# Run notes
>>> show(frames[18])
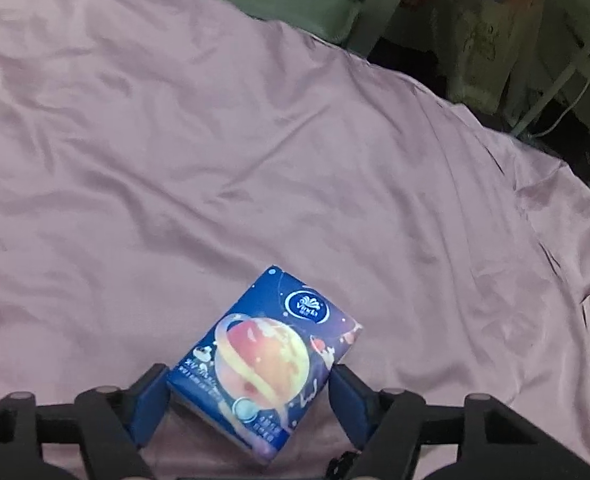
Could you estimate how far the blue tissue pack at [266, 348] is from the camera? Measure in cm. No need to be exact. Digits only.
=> 15
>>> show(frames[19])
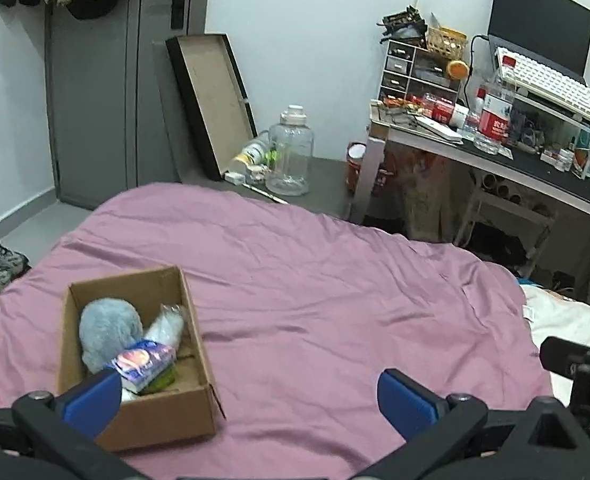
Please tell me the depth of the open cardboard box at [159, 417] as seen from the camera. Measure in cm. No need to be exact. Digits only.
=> 32
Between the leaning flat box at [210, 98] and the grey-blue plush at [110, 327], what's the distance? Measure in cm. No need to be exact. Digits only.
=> 84
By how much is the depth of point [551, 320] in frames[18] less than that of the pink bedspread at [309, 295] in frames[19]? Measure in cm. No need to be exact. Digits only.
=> 38
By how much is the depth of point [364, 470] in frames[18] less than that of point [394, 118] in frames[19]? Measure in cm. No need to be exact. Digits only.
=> 73
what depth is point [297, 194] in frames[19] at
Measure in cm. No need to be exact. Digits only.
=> 100
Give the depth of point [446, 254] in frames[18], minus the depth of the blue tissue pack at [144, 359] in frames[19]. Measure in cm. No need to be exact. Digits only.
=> -17
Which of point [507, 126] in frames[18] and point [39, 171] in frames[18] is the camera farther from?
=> point [507, 126] in frames[18]
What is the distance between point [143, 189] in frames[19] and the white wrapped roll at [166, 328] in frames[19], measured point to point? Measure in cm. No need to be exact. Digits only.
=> 49
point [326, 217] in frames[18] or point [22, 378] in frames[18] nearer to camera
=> point [22, 378] in frames[18]
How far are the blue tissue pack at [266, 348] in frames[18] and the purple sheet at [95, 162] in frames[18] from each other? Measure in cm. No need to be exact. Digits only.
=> 15
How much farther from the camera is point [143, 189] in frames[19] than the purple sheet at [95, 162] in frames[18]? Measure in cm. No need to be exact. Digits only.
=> 63
